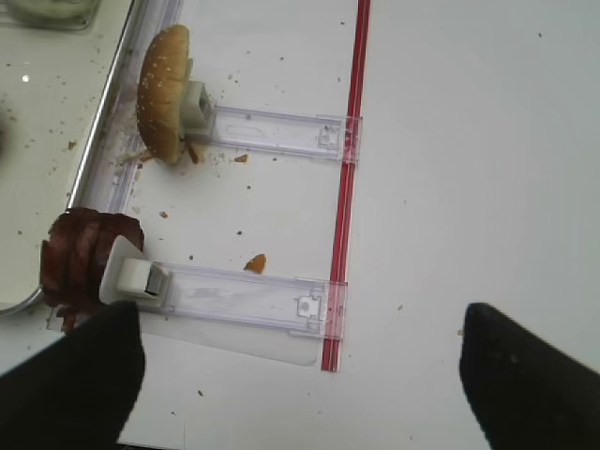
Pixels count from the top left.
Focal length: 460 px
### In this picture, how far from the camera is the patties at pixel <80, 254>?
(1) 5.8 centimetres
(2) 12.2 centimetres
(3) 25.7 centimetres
3

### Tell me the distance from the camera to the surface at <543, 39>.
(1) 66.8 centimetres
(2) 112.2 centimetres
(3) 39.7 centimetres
3

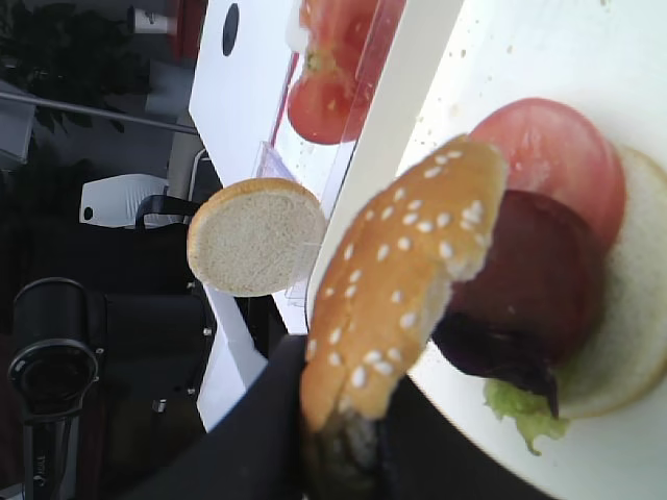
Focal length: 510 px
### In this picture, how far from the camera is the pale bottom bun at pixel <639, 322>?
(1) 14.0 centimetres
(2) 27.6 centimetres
1

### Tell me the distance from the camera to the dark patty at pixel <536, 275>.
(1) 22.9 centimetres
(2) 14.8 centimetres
2

